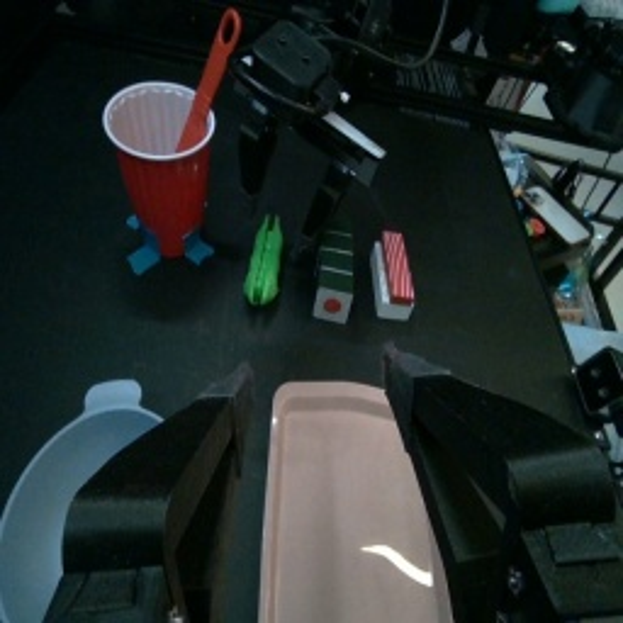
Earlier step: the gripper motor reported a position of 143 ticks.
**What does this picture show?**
Dark robot grippers reach over a black table holding a red cup with a utensil in it, a pale pink tray, a light bowl and a few small toy-like items, including a green one.

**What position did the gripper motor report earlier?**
143 ticks

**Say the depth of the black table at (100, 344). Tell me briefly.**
The z-distance from the camera to the black table at (100, 344) is 361mm.

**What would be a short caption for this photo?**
Robot grippers over a tabletop

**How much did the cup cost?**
The photo can't show that

